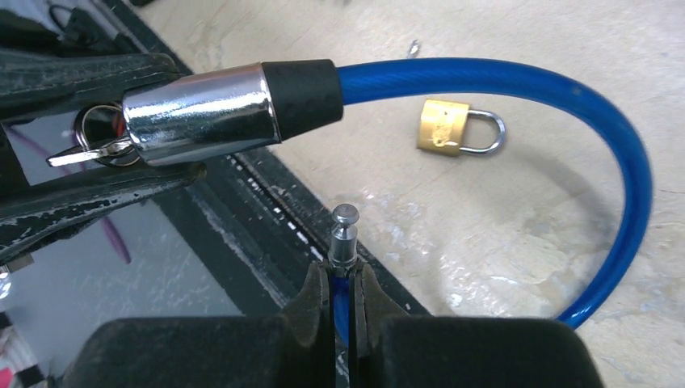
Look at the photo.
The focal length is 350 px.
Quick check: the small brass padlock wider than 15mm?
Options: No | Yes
Yes
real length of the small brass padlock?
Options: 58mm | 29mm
58mm
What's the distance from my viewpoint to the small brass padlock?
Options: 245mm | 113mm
245mm
